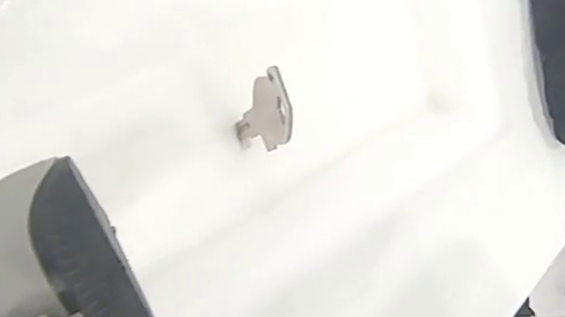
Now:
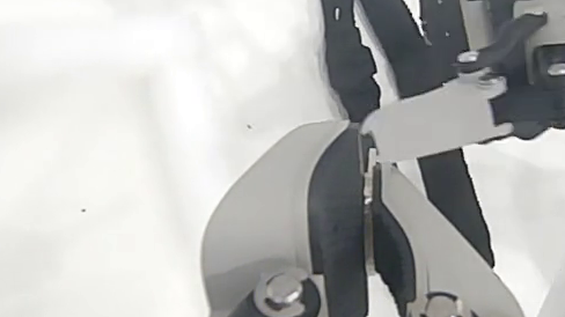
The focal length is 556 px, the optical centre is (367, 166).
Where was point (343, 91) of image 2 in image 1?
out of view
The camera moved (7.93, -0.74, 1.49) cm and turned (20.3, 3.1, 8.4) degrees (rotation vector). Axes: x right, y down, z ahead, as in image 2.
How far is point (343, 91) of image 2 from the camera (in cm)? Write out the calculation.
In image 1: out of view, so can't triangulate
Depth ≈ 34.2 cm
